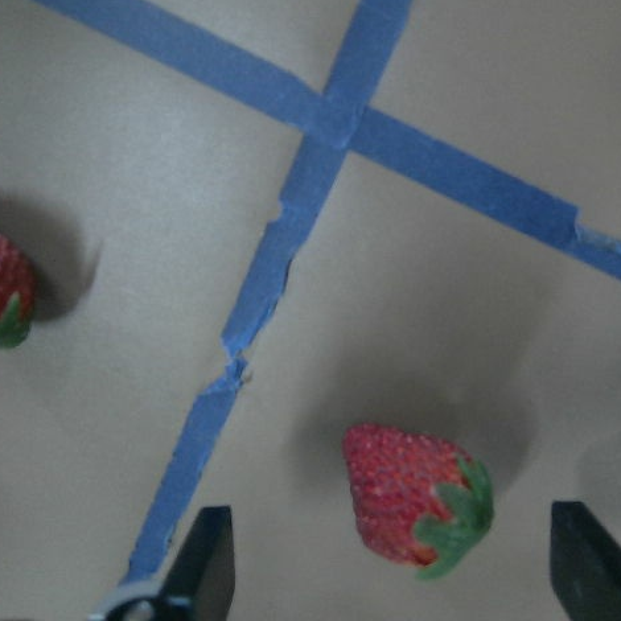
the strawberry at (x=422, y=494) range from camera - 5 inches.
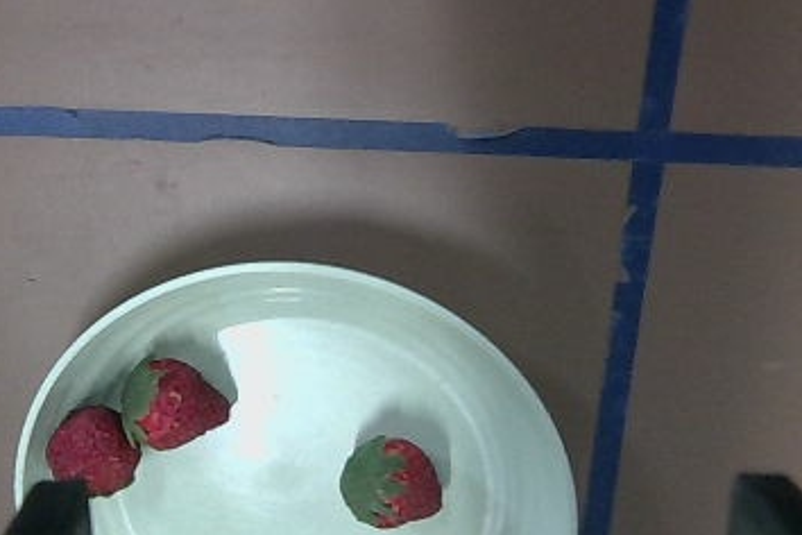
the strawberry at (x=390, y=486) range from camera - 14 inches.
